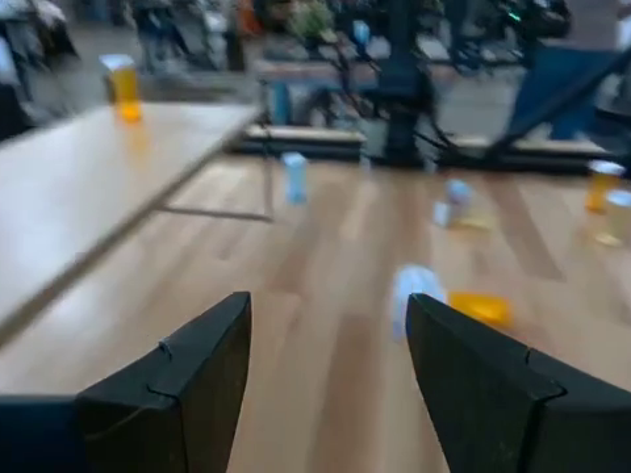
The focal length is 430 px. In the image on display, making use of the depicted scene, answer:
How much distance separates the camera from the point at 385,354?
0.356 metres

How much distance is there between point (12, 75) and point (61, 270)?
443.1 centimetres

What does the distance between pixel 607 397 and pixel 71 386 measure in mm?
361

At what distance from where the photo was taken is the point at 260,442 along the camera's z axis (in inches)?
11.23

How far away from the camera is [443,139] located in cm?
71.1

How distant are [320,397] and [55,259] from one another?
203 millimetres

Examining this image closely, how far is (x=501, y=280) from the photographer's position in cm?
44.5

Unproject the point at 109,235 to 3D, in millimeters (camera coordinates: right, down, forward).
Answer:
(-117, 0, 237)

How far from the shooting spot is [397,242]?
511 millimetres

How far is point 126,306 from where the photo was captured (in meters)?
0.407

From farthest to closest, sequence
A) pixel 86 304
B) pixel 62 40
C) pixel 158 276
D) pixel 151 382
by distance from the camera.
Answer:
pixel 62 40 → pixel 158 276 → pixel 86 304 → pixel 151 382

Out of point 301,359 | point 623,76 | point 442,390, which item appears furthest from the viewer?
point 623,76

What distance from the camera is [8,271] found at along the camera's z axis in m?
0.205

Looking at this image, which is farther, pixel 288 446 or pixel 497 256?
pixel 497 256

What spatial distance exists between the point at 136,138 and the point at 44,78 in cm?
444.2

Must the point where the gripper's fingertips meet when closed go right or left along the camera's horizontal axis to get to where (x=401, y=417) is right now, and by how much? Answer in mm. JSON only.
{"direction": "right", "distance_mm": 55}

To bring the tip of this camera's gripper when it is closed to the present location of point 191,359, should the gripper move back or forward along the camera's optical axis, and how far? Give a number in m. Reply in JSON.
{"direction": "back", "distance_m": 0.042}

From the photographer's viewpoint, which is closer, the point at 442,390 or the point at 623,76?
the point at 442,390

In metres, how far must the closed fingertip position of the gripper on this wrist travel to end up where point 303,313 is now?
0.296

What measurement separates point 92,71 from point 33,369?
4799 millimetres

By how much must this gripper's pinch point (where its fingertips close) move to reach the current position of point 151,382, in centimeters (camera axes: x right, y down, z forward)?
(-2.9, 0.1, -5.0)

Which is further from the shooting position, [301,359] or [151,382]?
[301,359]

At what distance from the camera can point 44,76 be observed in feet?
12.687

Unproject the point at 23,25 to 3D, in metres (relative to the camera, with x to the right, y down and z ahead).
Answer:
(-2.570, -1.854, 3.615)

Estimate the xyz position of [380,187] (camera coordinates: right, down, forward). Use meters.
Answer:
(0.098, -0.074, 0.650)

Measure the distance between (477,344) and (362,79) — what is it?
1669mm

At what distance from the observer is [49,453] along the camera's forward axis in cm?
3.4
